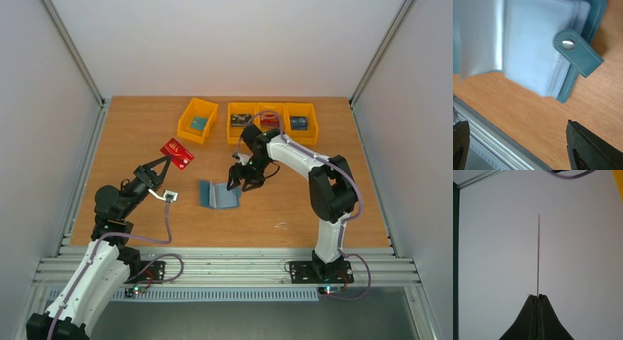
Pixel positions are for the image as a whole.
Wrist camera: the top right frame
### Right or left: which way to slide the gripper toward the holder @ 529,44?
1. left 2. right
2

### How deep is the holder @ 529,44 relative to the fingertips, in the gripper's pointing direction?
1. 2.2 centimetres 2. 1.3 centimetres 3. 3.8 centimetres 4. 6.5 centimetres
4

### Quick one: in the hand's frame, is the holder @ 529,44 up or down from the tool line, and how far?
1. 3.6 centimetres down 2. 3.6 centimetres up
2

